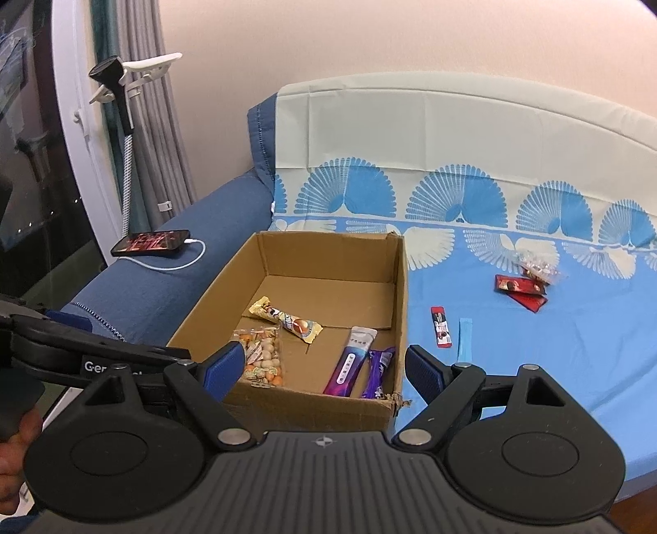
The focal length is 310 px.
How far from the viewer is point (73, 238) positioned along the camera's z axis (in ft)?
3.115

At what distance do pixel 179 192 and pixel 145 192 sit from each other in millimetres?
209

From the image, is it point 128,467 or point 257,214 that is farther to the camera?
point 257,214

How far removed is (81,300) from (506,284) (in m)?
0.786

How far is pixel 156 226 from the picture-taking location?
0.954m

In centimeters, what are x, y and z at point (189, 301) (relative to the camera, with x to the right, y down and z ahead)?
(-23.6, 4.4, 49.5)

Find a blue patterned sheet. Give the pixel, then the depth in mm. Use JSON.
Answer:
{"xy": [547, 342], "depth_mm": 427}

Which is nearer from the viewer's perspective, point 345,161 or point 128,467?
point 128,467

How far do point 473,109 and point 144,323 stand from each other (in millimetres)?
857

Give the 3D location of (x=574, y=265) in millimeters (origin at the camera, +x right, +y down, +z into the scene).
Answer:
(624, -26, 581)

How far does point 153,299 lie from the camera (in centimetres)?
43.5

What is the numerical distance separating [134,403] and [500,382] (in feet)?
0.347

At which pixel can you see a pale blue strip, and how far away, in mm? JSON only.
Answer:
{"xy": [464, 339], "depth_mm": 476}

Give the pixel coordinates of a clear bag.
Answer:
(538, 267)

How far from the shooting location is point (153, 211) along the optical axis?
36.31 inches

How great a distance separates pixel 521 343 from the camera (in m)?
0.441

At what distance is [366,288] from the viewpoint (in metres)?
0.579

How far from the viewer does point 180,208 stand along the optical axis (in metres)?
1.103

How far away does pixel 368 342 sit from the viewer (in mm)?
452

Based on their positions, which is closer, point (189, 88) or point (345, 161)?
point (345, 161)
